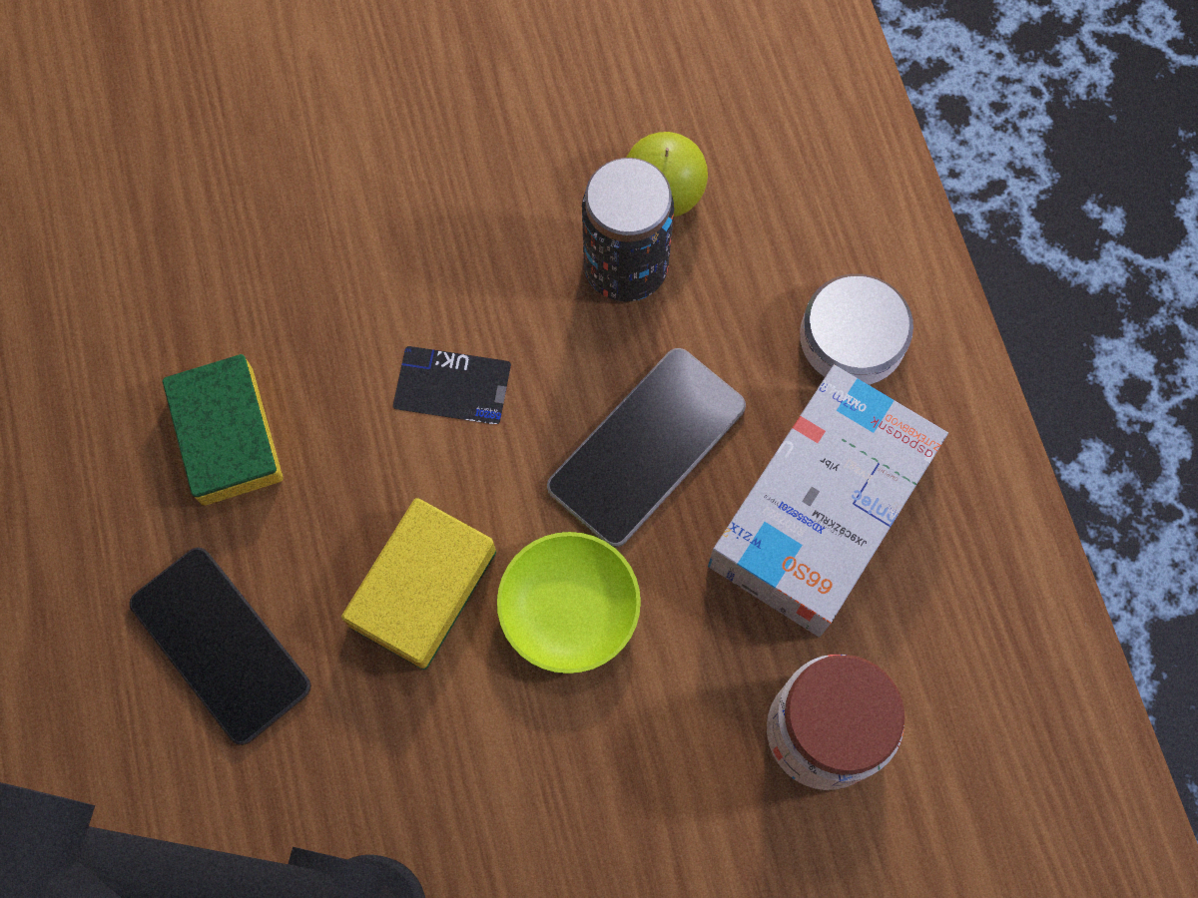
<question>Distance from camera to the box at (827,500): does it exceed 19 inches? Reply YES or NO.</question>
<answer>YES</answer>
<question>What's the distance from my viewpoint to the can at (857,327) in inches?</question>
<answer>44.0 inches</answer>
<question>The phone at (220,646) from the can at (857,327), distance in inches?</question>
<answer>21.3 inches</answer>
<question>Estimate how far from the lens the phone at (220,646) is. [inches]</question>
<answer>42.2 inches</answer>
<question>which of the spot at (1195,327) and the spot at (891,470) does the camera see from farther away</question>
<answer>the spot at (1195,327)</answer>
